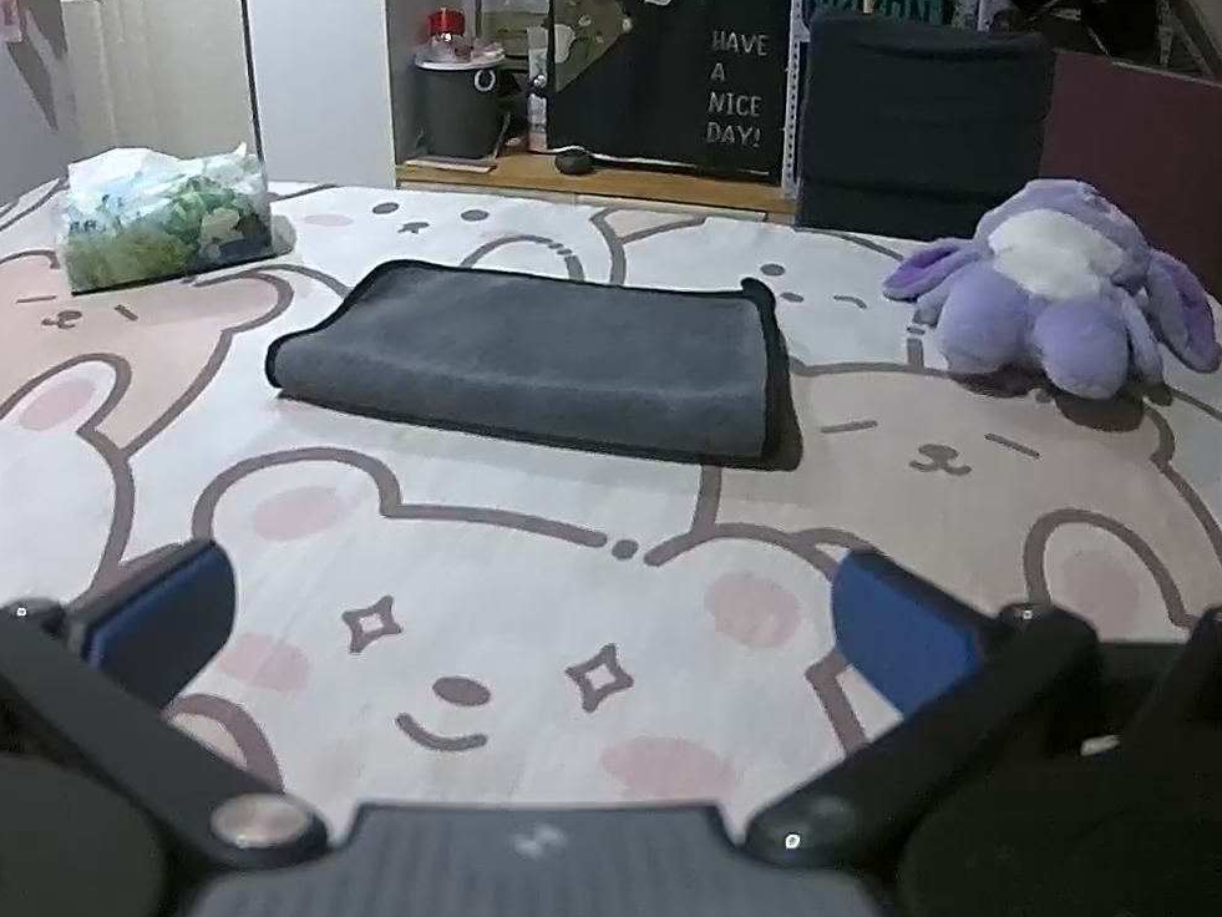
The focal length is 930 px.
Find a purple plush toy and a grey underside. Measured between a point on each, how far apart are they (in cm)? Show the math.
Purple plush toy: pixel (1058, 285), depth ≈ 53.1 cm
Grey underside: pixel (497, 353), depth ≈ 57.6 cm
Gap in the image plane ≈ 36.3 cm
Depth gap = 57.6 − 53.1 = 4.5 cm
Straight-line distance = √(gap in the image plane² + depth gap²) = √(36.3² + 4.5²) = 36.6 cm
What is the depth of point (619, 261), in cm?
72.2
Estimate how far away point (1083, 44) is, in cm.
178.8
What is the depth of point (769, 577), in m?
0.414
